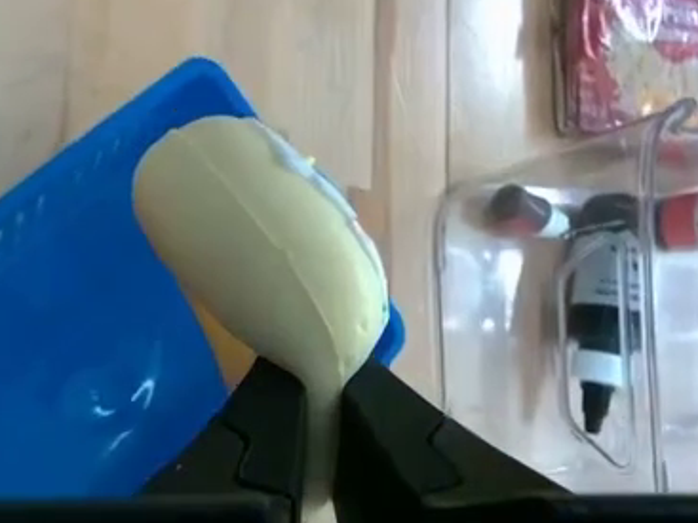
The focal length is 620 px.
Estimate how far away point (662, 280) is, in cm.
37.7
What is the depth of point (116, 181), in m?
0.22
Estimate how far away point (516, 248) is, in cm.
31.7
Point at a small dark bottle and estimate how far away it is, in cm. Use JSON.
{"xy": [607, 213], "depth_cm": 31.5}
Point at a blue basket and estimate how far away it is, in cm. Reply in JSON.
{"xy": [12, 379], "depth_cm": 20.3}
